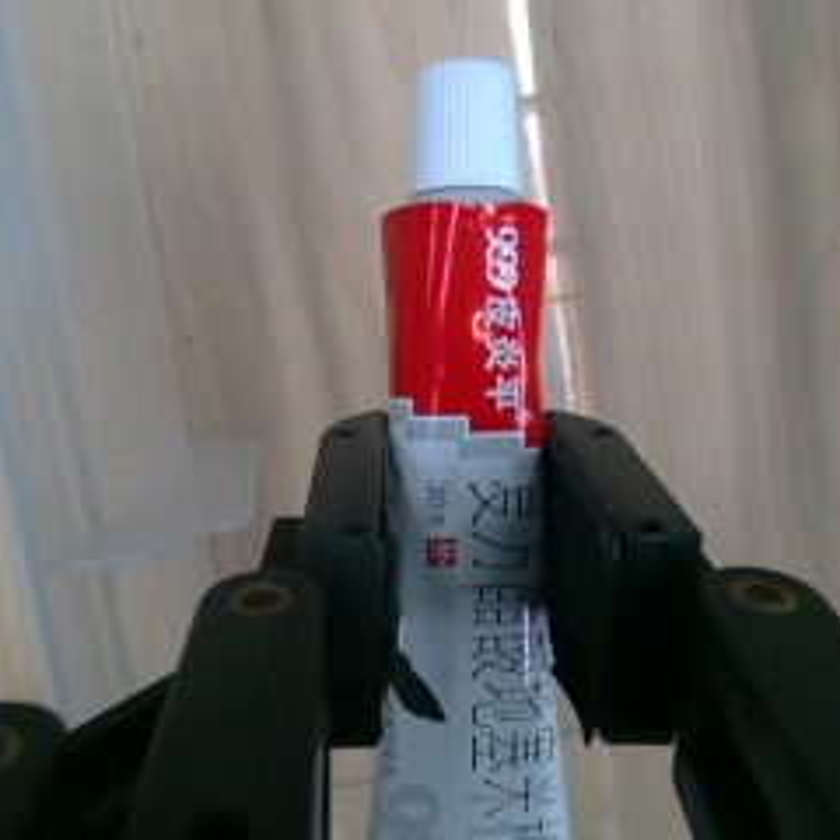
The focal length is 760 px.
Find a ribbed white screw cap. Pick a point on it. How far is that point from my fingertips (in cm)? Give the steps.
Where the fingertips would meet: at (461, 478), depth ≈ 11.2 cm
Ribbed white screw cap: at (467, 103), depth ≈ 9.7 cm
Ahead = object depth - fingertip depth = 9.7 - 11.2 = -1.5 cm
Right of the fingertips ≈ 0.0 cm
Down from the fingertips ≈ -4.9 cm
Straight-line distance = √(ahead² + right² + down²) = √((-1.5)² + 0.0² + (-4.9)²) = 5.1 cm
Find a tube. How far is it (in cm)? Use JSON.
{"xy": [470, 782], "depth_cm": 9.2}
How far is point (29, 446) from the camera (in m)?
0.17
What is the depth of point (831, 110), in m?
0.19
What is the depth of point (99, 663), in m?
0.18
